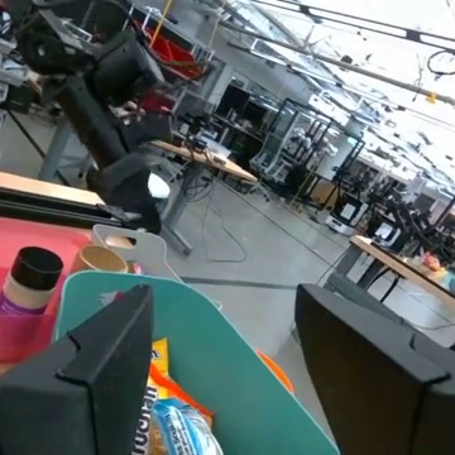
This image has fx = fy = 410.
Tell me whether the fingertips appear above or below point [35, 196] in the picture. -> below
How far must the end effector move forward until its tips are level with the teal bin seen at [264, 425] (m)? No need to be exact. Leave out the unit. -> 0.20
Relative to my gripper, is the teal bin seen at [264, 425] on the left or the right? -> right
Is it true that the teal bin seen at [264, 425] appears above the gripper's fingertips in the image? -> no
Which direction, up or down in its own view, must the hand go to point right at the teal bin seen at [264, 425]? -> down
